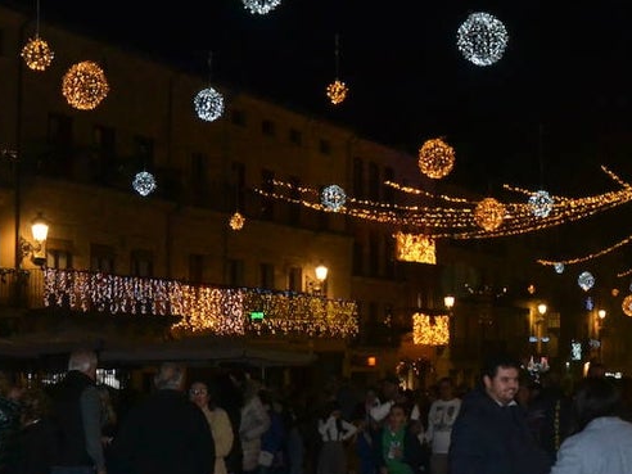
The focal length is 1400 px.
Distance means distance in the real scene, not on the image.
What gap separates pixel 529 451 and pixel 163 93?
33037 mm

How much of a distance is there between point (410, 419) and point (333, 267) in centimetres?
3506

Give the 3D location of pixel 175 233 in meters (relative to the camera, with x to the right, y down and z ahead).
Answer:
(-3.98, -0.11, 40.38)

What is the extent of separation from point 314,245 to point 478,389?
4051 cm

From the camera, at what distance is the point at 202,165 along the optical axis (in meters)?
41.3

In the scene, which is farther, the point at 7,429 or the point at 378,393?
the point at 378,393

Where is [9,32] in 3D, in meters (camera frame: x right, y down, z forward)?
(-7.13, -4.78, 33.39)

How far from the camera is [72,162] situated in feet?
116

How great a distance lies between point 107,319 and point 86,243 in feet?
6.91

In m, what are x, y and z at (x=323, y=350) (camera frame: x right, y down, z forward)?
(0.25, 3.80, 47.21)

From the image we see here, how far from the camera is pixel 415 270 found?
2229 inches

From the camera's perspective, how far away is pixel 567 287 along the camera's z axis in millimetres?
71157

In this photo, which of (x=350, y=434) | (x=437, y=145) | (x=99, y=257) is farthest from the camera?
(x=99, y=257)

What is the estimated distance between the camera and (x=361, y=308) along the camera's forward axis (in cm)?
5189

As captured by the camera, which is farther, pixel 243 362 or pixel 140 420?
pixel 243 362

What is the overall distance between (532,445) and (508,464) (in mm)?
252

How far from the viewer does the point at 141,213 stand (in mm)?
38741

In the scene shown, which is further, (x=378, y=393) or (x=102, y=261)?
(x=102, y=261)

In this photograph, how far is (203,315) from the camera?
130 ft

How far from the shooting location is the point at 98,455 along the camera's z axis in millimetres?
10614

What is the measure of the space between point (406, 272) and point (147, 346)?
32.5 m

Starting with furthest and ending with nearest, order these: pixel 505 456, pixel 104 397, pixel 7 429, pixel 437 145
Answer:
pixel 437 145 → pixel 104 397 → pixel 7 429 → pixel 505 456

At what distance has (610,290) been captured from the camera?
71536 millimetres
